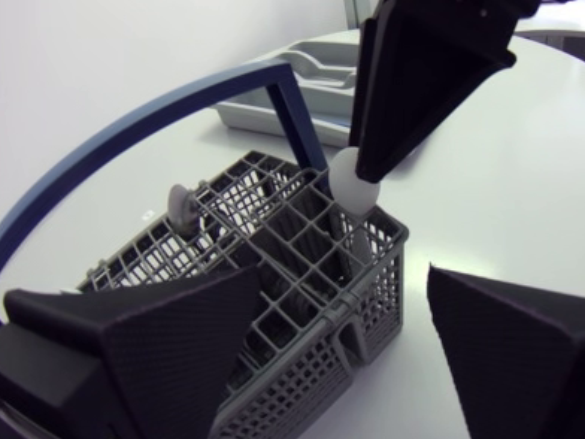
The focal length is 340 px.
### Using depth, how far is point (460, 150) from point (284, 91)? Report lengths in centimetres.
~31 centimetres.

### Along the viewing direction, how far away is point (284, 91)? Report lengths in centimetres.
~17 centimetres.

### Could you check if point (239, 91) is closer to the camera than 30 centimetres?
Yes.

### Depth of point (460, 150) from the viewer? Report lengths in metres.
~0.38 metres.

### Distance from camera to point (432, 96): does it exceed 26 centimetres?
No.

